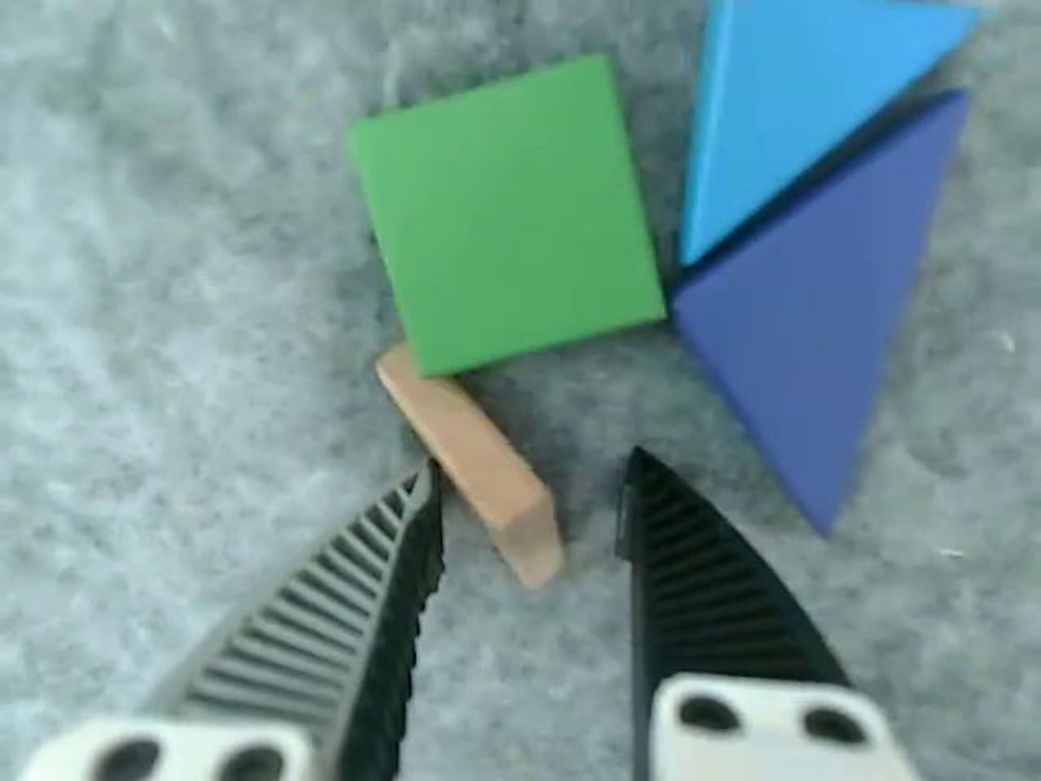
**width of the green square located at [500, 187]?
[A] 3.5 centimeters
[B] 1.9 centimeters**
[A] 3.5 centimeters

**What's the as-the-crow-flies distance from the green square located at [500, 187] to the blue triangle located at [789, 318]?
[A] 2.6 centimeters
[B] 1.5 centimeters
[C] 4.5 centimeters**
[C] 4.5 centimeters

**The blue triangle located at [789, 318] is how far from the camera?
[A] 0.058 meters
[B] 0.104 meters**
[B] 0.104 meters

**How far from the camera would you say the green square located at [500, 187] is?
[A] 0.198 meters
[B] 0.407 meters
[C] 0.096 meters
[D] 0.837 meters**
[C] 0.096 meters

